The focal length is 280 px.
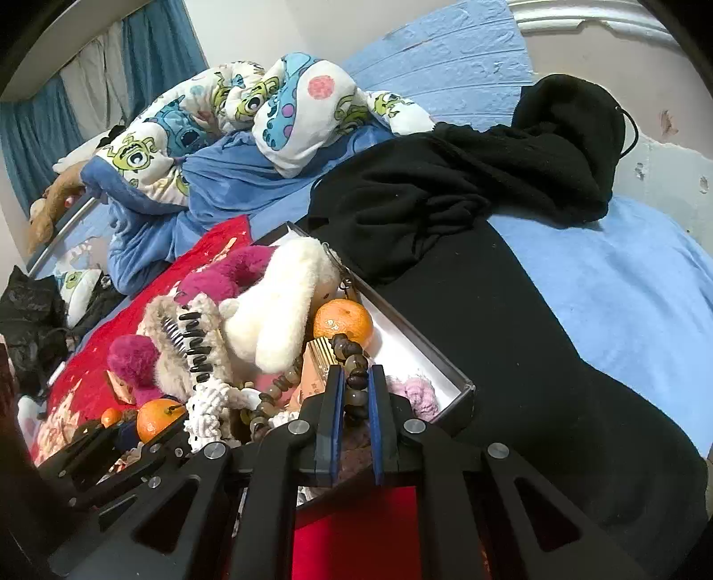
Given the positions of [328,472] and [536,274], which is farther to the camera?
[536,274]

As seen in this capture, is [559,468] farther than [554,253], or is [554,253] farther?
[554,253]

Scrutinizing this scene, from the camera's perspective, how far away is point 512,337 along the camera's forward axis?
0.479 feet

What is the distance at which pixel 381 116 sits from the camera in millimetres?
658

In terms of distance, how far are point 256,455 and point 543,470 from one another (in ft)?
0.404

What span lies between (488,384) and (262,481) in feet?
0.415

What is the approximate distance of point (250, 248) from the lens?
27.1 cm

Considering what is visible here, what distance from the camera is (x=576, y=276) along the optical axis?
0.172m

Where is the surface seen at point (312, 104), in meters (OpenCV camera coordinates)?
(-0.116, -0.537, 0.598)

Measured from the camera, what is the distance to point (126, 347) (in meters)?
0.158

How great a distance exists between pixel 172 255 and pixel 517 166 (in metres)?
0.889

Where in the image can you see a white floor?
(414,352)

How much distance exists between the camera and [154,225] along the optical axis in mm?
702

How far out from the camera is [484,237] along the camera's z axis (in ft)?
0.762

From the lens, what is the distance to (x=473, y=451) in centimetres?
6.8

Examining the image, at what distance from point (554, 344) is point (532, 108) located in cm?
34.1

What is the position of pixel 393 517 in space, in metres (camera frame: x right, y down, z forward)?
(0.019, 0.106, 0.104)

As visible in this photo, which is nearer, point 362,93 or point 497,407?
point 497,407
